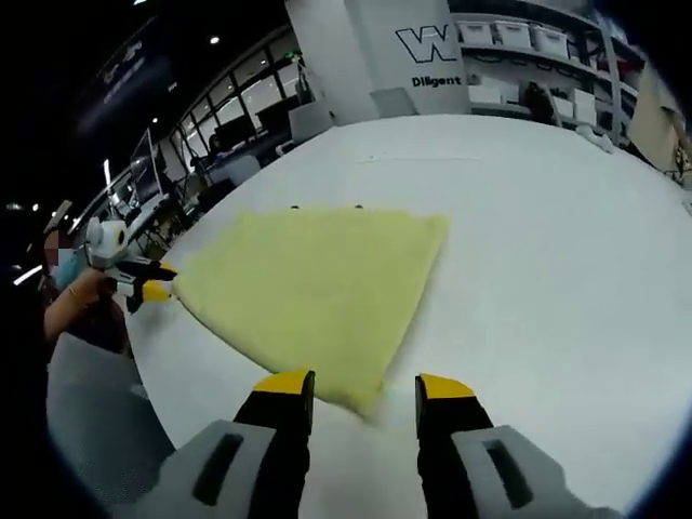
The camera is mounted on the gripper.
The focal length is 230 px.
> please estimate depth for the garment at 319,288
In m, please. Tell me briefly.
It's 0.221m away.
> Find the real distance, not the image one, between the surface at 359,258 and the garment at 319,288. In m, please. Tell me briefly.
About 0.051m apart.
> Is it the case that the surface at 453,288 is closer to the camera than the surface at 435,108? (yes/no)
Yes
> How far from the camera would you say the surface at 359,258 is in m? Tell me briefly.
Roughly 0.236m from the viewpoint.
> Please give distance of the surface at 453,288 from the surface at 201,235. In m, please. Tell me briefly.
Close to 0.548m.
